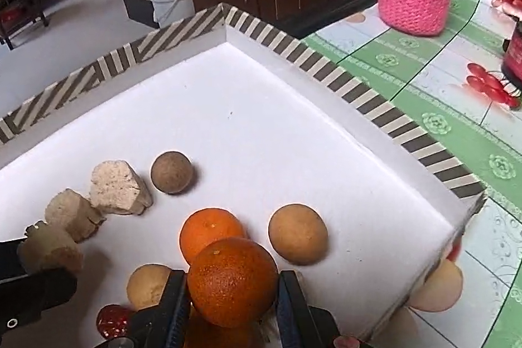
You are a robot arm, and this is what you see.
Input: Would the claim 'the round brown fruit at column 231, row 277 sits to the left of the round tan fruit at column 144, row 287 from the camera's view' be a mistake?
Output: yes
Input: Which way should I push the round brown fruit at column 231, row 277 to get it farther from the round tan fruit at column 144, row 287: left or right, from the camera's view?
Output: right
